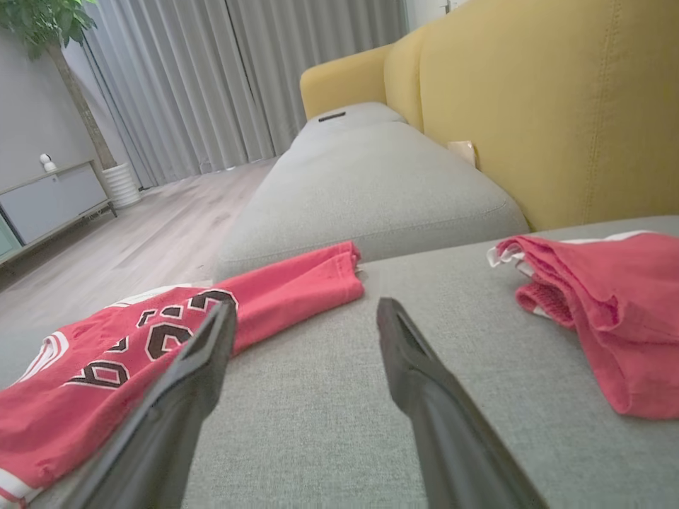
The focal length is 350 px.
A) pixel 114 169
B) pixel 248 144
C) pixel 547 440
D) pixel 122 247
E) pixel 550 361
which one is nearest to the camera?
pixel 547 440

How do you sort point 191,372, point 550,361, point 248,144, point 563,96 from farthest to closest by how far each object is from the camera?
point 248,144 > point 563,96 > point 550,361 > point 191,372

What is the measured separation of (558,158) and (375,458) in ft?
1.689

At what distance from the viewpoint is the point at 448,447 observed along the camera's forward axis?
65mm

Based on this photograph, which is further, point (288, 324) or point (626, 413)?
point (288, 324)

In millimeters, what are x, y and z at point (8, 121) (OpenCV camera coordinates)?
(-2425, -994, 2327)

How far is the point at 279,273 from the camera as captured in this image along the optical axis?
0.395m

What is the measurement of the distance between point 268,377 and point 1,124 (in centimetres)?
329.0

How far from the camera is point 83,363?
296 millimetres

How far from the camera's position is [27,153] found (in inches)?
96.02

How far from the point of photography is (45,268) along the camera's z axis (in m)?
1.948

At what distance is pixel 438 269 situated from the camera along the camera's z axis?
0.363 m

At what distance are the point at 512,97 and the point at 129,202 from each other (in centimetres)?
334.0

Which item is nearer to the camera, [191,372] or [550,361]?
[191,372]

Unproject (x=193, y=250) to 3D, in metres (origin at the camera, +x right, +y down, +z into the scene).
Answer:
(-0.723, -0.021, 1.667)

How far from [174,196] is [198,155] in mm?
899

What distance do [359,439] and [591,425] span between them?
0.401ft

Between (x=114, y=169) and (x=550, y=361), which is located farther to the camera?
(x=114, y=169)

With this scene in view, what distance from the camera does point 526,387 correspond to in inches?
8.37

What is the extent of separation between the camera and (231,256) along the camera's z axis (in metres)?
0.623

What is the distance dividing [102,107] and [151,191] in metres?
0.983

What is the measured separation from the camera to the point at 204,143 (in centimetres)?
365.0

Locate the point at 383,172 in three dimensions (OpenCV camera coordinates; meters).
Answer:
(0.091, -0.173, 0.770)
